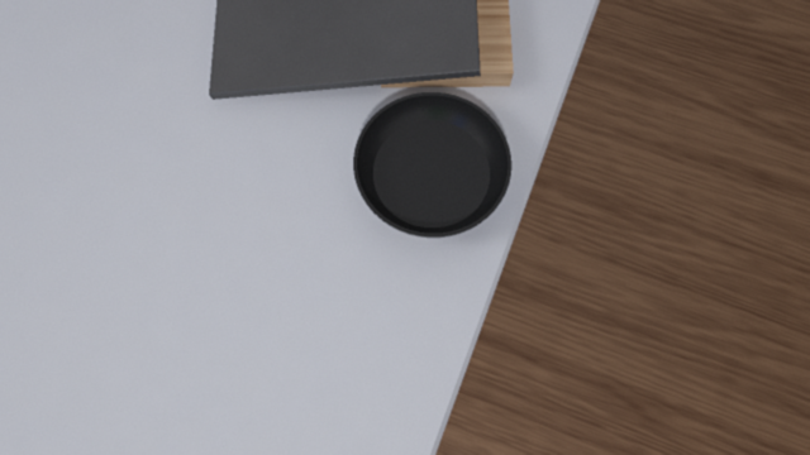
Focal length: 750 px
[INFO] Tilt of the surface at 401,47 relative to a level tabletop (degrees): 9 deg
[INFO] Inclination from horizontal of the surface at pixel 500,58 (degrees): 0 deg
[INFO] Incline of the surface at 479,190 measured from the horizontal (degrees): 1 deg
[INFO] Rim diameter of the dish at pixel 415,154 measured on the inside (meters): 0.07 meters
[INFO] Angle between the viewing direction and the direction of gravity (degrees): 19 deg
